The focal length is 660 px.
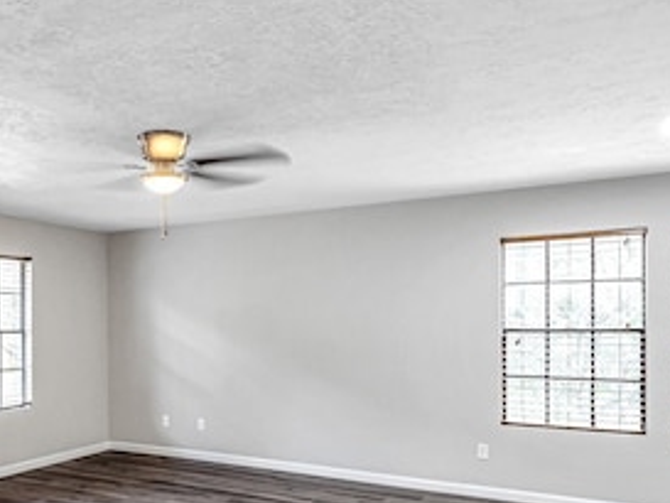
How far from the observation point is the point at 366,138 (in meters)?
4.26

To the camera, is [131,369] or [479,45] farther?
[131,369]

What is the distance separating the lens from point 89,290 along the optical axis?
7.25m

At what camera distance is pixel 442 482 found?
6.09 metres

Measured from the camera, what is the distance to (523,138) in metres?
4.55

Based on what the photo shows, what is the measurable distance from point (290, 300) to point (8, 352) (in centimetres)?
293

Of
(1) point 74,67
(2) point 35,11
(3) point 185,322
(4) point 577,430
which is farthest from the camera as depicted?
(3) point 185,322

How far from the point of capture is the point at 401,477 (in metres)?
6.21

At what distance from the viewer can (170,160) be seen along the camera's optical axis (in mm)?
3740

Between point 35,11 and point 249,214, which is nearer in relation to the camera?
point 35,11

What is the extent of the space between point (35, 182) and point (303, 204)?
8.48 ft

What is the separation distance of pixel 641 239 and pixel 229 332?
3628mm

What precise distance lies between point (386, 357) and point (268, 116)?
10.9ft

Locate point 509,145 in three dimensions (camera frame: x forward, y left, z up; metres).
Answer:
(4.70, -1.00, 0.62)

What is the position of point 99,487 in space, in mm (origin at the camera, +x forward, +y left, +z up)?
(5567, 2143, -2164)

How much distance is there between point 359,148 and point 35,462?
15.0ft

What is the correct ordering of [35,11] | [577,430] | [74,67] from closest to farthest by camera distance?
[35,11]
[74,67]
[577,430]

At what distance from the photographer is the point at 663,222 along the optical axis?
586 centimetres

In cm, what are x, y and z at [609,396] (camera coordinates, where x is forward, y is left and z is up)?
(588, -204, -118)

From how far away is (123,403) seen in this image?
24.1 ft

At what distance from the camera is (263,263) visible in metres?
6.93

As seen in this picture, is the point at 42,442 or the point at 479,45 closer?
the point at 479,45

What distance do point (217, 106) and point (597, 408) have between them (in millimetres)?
4121
